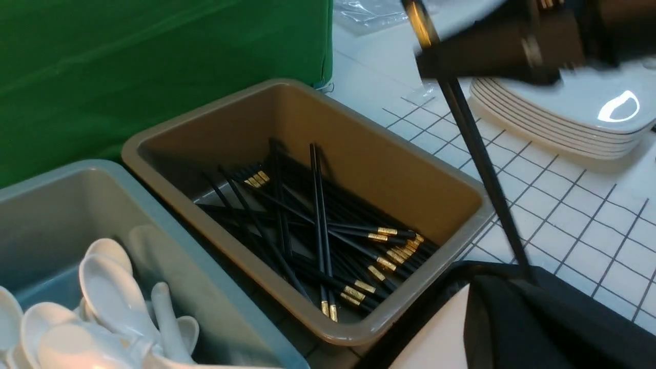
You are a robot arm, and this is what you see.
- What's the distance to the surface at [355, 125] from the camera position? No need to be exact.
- 51 centimetres.
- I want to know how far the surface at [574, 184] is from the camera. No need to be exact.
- 60 centimetres.
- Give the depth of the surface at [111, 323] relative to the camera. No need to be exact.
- 32 centimetres.
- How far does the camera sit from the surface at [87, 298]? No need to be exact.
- 32 centimetres.
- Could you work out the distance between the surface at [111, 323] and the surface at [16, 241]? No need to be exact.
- 14 centimetres.
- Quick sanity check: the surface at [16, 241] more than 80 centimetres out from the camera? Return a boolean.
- False
